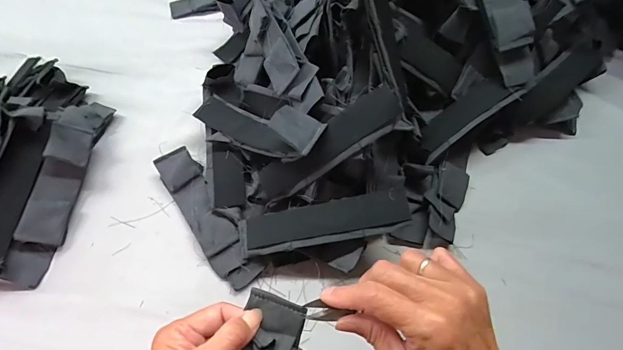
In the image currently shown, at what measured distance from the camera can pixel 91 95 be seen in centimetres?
52.9

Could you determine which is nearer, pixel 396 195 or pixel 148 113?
pixel 396 195

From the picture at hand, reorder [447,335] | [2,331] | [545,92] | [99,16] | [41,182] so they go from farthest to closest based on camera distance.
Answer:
[99,16] → [545,92] → [41,182] → [2,331] → [447,335]

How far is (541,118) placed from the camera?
0.490m

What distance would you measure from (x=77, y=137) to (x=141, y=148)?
0.075 m

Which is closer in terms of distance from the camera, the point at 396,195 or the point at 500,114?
the point at 396,195

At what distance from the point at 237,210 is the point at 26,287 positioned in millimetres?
246

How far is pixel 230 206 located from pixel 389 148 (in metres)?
0.203

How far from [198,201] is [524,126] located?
450mm

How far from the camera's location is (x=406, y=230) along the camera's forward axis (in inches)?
17.18

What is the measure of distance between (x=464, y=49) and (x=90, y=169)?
1.733 ft

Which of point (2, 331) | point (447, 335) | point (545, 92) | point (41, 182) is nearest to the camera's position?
point (447, 335)

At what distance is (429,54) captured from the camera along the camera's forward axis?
0.451 meters

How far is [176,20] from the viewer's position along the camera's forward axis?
24.40 inches

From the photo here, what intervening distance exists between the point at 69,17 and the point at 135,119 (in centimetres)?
24.9

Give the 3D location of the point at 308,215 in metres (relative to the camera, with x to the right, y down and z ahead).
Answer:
(-0.003, 0.046, 0.411)

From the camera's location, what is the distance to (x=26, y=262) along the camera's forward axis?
411 millimetres

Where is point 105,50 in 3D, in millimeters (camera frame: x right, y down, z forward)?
(-330, -199, 574)

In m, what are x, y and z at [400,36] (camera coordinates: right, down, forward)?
(0.108, -0.167, 0.435)

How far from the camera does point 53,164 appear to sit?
0.447m

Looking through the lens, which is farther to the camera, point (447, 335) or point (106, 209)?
point (106, 209)

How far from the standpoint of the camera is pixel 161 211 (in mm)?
457

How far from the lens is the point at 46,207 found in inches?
16.51
